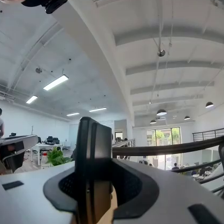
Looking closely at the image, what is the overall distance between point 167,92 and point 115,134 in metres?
4.511

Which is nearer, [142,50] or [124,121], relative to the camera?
[142,50]

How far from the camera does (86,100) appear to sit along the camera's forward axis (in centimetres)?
568.7

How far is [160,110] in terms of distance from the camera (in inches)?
153.19

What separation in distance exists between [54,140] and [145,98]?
21.684 feet

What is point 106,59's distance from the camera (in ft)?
3.408

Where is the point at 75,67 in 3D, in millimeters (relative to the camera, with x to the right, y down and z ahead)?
(-1405, -1821, 2871)

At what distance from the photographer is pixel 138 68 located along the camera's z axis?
10.696ft

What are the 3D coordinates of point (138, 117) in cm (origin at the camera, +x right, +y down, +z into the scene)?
(226.6, 47.5, 678.5)

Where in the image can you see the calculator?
(93,166)

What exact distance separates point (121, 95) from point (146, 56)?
2068 millimetres

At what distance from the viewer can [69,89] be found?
4.185 m

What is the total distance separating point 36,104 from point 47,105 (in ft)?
2.733

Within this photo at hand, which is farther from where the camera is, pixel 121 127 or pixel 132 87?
pixel 121 127

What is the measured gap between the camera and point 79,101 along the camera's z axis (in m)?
5.748

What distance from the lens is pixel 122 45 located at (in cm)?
205.4

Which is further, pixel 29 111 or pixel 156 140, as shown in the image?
pixel 156 140

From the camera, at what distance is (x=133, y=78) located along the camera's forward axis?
12.674 ft
